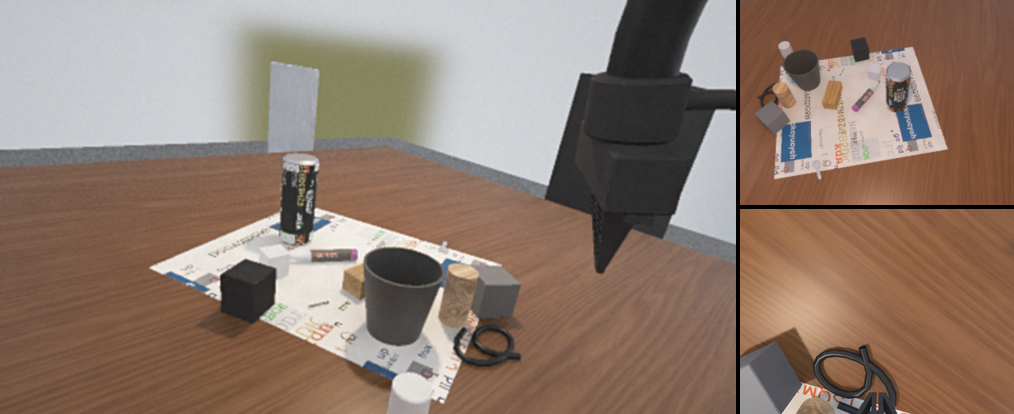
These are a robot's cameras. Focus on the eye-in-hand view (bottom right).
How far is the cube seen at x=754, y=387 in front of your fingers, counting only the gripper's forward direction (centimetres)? 8.6 centimetres
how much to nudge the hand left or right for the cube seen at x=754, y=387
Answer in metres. left: 0.098 metres
